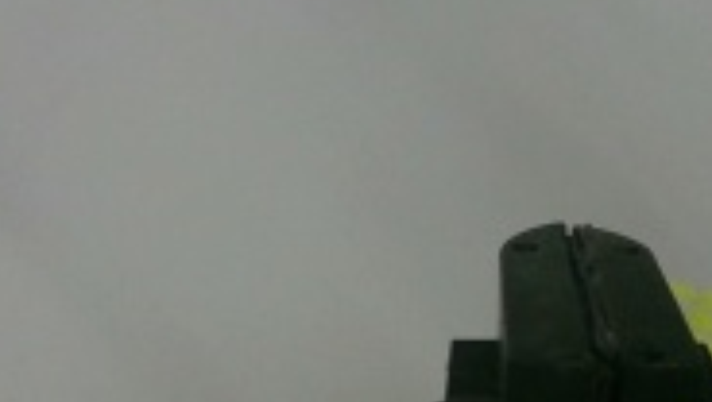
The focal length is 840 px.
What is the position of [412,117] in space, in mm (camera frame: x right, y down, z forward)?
(17, -23, 237)

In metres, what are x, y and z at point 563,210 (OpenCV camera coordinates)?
(0.057, 0.003, 0.227)

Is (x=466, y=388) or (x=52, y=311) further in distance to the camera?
(x=52, y=311)

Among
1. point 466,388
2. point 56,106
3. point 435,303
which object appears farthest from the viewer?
point 56,106

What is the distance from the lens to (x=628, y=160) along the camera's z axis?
9.06 inches

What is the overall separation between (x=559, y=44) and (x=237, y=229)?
0.105 m

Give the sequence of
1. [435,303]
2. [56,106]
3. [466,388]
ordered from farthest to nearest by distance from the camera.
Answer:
1. [56,106]
2. [435,303]
3. [466,388]

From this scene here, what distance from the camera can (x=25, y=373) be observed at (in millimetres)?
223

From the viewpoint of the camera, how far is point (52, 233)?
23.3 cm

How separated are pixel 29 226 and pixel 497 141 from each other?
12.5cm

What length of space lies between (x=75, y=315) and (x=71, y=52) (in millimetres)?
73

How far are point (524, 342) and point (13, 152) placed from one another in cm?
19.0

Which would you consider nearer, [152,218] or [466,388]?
[466,388]

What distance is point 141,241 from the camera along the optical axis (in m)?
0.231

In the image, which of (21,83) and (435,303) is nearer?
(435,303)

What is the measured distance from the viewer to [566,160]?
0.758 feet

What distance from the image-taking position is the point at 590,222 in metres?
0.226

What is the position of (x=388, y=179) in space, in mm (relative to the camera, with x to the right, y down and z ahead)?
(10, -6, 232)

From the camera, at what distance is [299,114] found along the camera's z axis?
23.9 cm

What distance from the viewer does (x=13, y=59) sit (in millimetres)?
248

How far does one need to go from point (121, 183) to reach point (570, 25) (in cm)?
13.3

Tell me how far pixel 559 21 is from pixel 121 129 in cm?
12.6

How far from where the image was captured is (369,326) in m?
0.221
